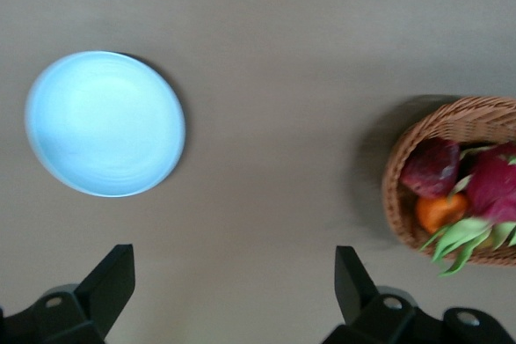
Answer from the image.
Prompt: Assuming grippers parked at each side edge of the image and the closer one picks things up, will the right gripper pick up the apple?
Response: yes

Prompt: Is the left half of the image free of the apple?
Response: yes

